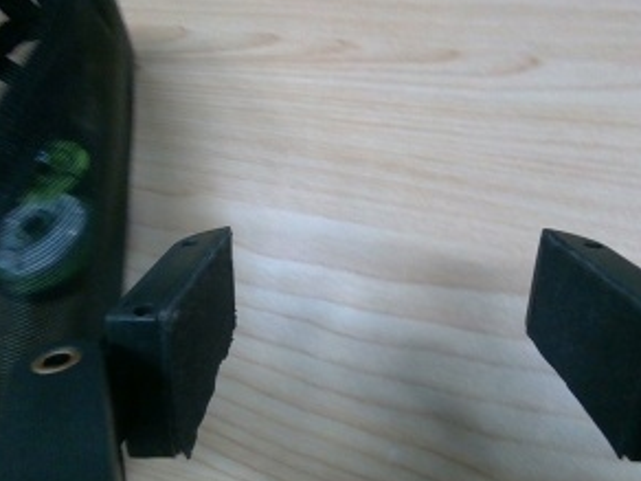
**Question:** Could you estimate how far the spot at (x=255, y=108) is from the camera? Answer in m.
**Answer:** It's 0.205 m away.

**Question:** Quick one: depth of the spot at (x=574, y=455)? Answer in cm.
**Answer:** It's roughly 12.1 cm from the lens.

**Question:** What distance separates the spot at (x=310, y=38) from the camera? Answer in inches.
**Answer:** 8.8 in or so.

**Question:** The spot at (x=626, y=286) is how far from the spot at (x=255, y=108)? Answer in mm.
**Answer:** Approximately 164 mm.

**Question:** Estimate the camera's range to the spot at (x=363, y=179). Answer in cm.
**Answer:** Somewhere near 17.6 cm.

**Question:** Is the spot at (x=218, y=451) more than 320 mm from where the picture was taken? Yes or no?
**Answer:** No

